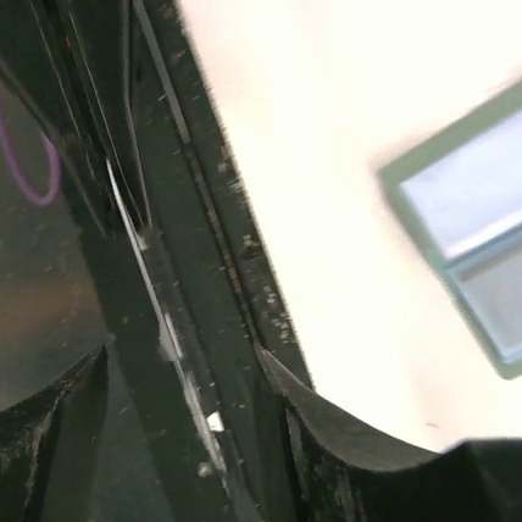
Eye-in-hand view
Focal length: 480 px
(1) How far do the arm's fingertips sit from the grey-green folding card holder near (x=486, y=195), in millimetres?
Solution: That's about 248 millimetres.
